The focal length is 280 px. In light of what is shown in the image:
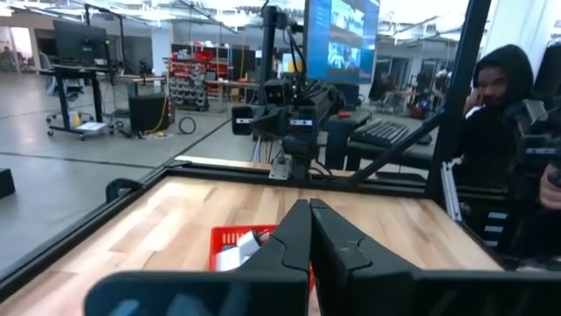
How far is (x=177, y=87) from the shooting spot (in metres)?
4.855

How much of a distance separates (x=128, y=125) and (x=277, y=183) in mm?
4021

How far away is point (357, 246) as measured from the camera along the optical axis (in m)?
0.068

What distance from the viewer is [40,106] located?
461.5cm

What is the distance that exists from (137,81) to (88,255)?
15.372 feet

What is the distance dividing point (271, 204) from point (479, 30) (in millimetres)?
604

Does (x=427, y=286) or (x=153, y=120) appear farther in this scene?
(x=153, y=120)

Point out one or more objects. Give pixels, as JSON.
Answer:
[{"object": "person", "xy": [500, 88]}, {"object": "red tray", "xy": [254, 250]}]

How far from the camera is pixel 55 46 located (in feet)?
10.319

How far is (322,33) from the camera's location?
1072 millimetres

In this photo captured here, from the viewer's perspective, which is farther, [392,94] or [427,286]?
[392,94]

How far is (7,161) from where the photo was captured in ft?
9.411

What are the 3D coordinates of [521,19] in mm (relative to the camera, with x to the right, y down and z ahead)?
(2227, -1312, 2623)

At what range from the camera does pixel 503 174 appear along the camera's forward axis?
0.808 meters

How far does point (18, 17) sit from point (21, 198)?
12.992 feet

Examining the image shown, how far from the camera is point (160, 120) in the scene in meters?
3.992

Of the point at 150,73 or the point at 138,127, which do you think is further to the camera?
the point at 150,73

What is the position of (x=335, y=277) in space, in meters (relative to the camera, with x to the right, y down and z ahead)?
(0.013, 0.029, 0.069)
